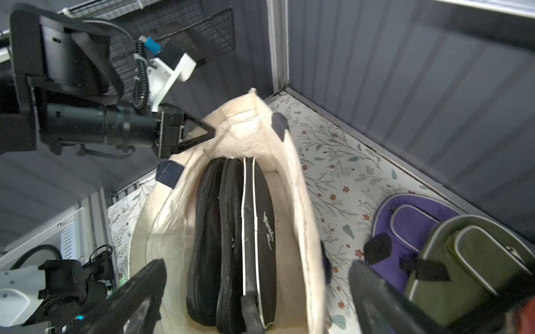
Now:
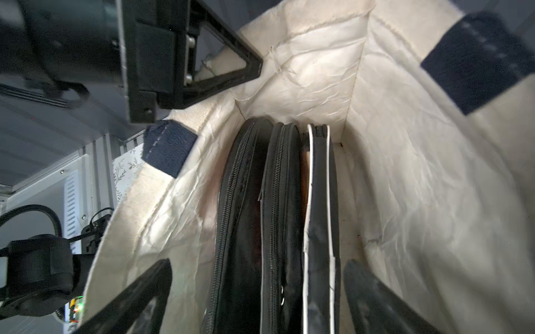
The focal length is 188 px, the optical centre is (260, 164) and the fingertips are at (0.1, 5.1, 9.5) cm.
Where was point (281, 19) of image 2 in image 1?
[220, 112]
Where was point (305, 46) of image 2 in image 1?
[234, 121]
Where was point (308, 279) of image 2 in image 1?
[244, 228]
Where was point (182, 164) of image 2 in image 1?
[176, 182]
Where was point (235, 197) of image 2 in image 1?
[206, 199]
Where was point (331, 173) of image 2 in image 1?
[256, 178]
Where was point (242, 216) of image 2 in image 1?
[210, 209]
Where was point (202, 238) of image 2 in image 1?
[187, 232]
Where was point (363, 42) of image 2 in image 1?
[259, 117]
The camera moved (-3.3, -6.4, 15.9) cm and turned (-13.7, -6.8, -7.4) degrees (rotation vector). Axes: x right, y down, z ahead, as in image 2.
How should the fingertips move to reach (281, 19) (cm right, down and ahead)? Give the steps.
Match in image 1: (220, 112)
Lens distortion: small
Corrected for the turn = (220, 112) rotated by (13.7, 6.8, 7.4) degrees = (251, 57)
Shift in y = 57 - 19 = 38 px
Pixels from centre = 57 - 164 = -107 px
Depth = (focal length * move down - pixels from centre * move ahead) / shift = (188 * (-6.4) - (-107) * 15.9) / 38 = (-1203.2 - (-1701.3)) / 38 = 498.1 / 38 = 13.1 cm
Right of the camera ~ 1.5 cm
Down from the camera ~ -9.4 cm
From the fingertips = (right, down, depth) - fingertips = (1.5, -9.4, 13.1) - (0.1, 5.1, 9.5) = (1.4, -14.5, 3.6) cm
Would closing now pinch that exact spot? no
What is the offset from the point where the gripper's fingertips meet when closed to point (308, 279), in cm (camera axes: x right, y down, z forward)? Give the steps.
Match in image 1: (244, 228)
Lens distortion: small
Corrected for the turn = (244, 228) rotated by (13.7, 6.8, 7.4) degrees = (262, 180)
Shift in y = 180 - 279 = -99 px
Pixels from centre = 180 - 164 = 16 px
Depth = (focal length * move down - pixels from centre * move ahead) / shift = (188 * (-6.4) - 16 * 15.9) / (-99) = (-1203.2 - 254.4) / (-99) = -1457.6 / (-99) = 14.7 cm
Right of the camera ~ 3.8 cm
Down from the camera ~ 8.5 cm
From the fingertips = (right, down, depth) - fingertips = (3.8, 8.5, 14.7) - (0.1, 5.1, 9.5) = (3.7, 3.4, 5.2) cm
Would closing now pinch that exact spot? no
